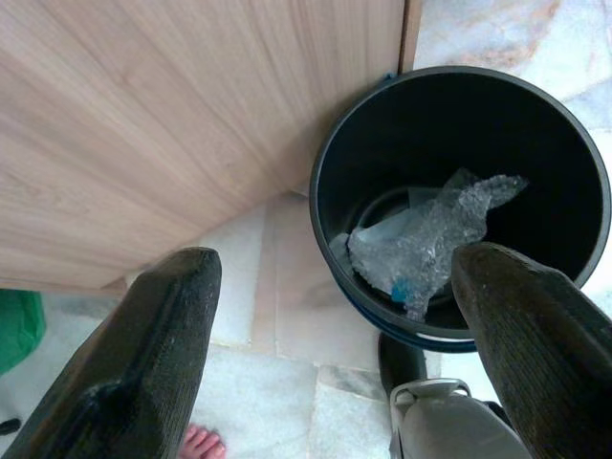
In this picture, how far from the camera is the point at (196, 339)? ~0.080 metres
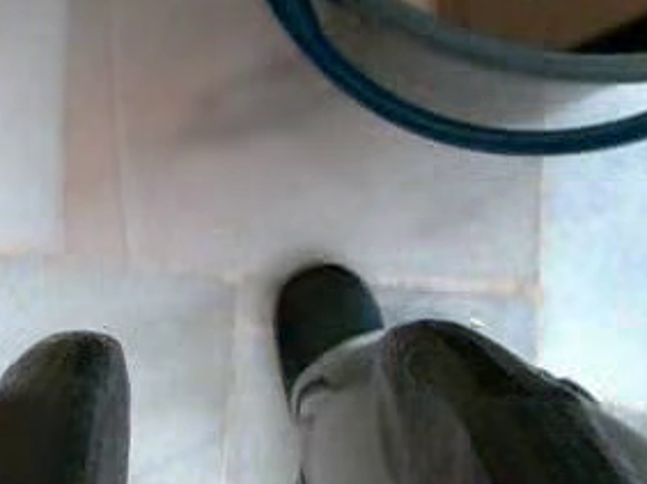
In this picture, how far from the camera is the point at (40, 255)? ~0.619 metres
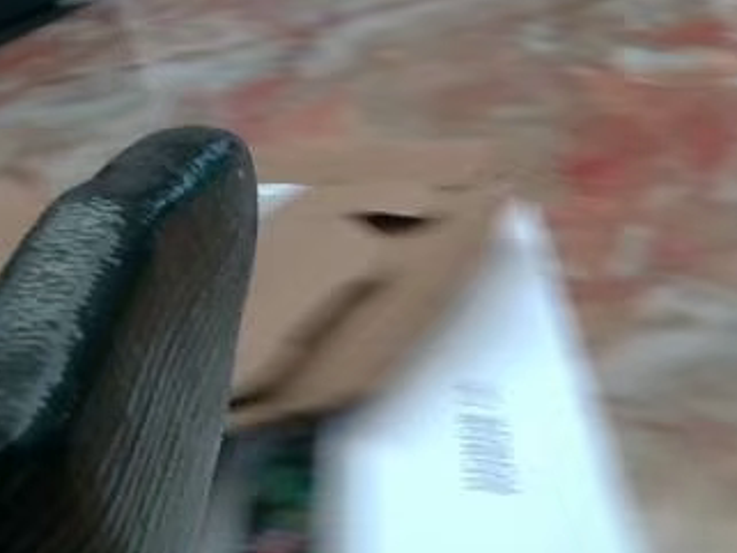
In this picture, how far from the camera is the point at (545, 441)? ~0.229 metres
